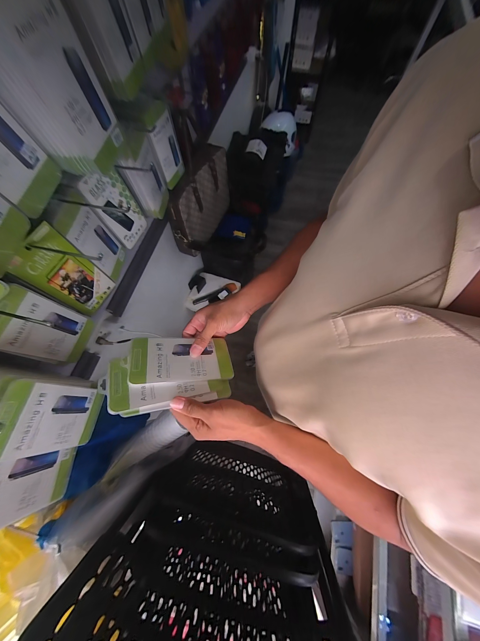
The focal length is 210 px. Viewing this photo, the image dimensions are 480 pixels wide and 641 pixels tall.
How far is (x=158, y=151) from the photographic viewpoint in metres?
0.500

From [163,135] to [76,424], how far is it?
2.023 ft

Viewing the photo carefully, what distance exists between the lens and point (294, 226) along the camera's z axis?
1.807m

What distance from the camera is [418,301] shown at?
13.5cm

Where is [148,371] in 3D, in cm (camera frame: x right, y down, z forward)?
(-14.1, 8.0, 32.9)

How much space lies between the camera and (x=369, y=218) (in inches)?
6.86

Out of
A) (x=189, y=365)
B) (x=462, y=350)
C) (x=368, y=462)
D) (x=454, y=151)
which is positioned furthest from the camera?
(x=189, y=365)

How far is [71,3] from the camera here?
0.268 m

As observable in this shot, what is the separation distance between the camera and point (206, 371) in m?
0.363

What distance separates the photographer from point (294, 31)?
164.2 centimetres

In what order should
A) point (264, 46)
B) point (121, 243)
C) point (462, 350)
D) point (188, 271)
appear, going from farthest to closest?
point (264, 46)
point (188, 271)
point (121, 243)
point (462, 350)

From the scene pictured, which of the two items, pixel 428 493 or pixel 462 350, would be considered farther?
pixel 428 493

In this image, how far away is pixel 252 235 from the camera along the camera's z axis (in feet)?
3.913

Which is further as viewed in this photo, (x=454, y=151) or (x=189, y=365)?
(x=189, y=365)

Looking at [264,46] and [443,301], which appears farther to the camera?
[264,46]

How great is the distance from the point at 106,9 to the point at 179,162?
0.915 ft

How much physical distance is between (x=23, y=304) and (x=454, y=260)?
0.471 metres

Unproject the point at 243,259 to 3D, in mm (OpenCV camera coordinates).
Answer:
(20, -299, 1067)

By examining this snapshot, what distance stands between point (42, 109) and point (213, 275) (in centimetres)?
97.4

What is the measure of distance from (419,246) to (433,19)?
168.4 centimetres

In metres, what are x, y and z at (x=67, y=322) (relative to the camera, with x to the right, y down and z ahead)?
(-0.306, 0.004, 0.380)

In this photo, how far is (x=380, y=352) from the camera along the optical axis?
0.156 metres

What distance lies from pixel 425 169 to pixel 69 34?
0.370m
